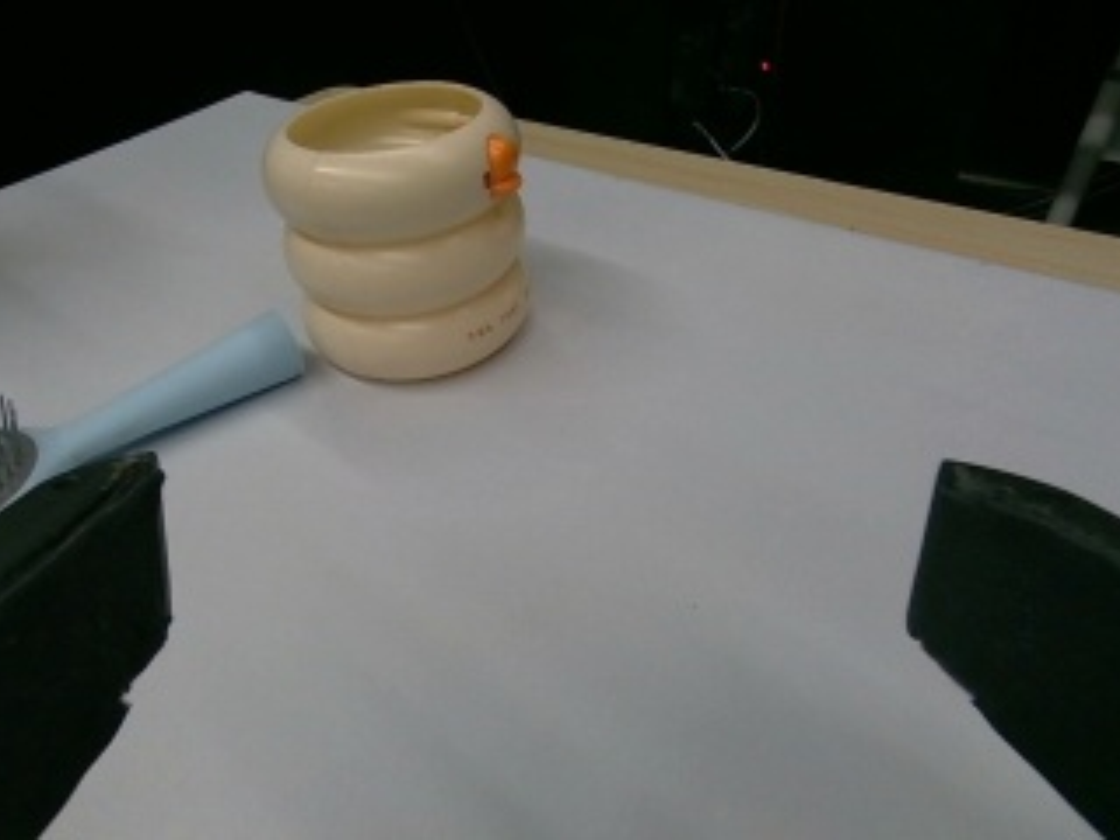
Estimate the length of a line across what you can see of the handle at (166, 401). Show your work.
Real size ≈ 11.1 cm
Endpoints: (35, 467), (292, 339)
Apparent size = √((292 − 35)² + (467 − 339)²) = 287 px
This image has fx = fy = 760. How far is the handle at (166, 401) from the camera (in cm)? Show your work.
Depth = focal length × real size ÷ apparent size = 760 × 11.1 ÷ 287 = 29.4 cm
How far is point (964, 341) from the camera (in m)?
0.302
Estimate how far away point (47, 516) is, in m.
0.073
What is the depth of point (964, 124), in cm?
123.9
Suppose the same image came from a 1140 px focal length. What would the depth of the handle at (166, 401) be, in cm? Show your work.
Depth = focal length × real size ÷ apparent size = 1140 × 11.1 ÷ 287 = 44.1 cm
